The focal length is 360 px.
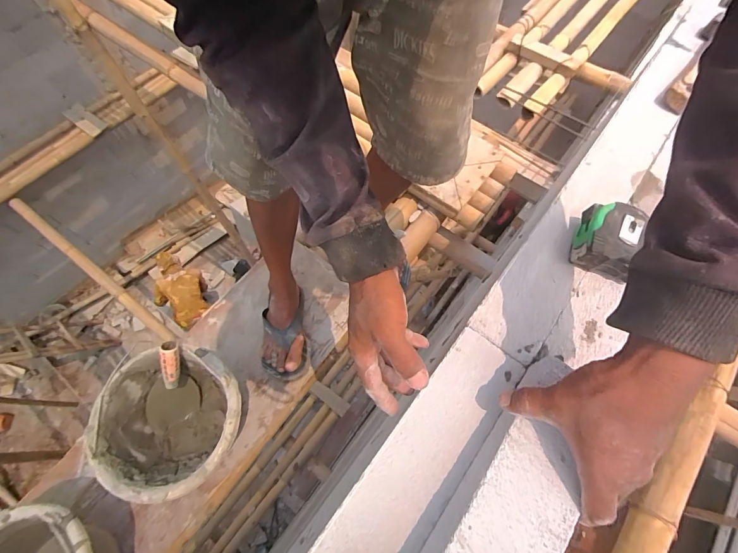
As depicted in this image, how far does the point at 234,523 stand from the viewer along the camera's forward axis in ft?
6.371

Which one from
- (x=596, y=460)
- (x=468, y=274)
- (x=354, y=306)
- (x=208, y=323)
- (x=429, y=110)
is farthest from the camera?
(x=468, y=274)

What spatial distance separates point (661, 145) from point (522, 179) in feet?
2.520

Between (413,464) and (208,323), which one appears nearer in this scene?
(413,464)

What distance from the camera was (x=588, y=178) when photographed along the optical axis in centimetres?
46.3

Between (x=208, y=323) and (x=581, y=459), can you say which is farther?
(x=208, y=323)

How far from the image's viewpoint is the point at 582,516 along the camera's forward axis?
272 mm

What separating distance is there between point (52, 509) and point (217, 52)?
2.400 ft

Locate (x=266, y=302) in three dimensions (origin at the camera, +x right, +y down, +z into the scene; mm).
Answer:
(-252, 64, 885)

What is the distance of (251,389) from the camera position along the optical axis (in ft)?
2.639

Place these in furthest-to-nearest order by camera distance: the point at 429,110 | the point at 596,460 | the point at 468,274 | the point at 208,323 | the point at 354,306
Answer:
the point at 468,274 > the point at 208,323 > the point at 429,110 > the point at 354,306 > the point at 596,460

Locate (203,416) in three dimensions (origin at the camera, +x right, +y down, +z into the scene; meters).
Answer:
(-0.344, 0.293, 0.750)

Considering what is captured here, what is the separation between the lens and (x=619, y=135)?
1.596 feet

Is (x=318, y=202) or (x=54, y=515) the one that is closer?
(x=318, y=202)

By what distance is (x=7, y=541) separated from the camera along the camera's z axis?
0.605 m

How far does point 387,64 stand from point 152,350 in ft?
2.156

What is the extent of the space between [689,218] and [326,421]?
226.6 cm

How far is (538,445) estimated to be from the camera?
0.294 meters

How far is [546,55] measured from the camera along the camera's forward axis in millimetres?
1308

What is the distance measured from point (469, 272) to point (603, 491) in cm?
78.9

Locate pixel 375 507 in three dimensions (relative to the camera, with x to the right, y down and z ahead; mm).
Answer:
(6, 200, 311)

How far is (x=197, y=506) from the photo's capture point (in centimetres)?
70.9

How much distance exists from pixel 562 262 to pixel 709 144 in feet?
0.708
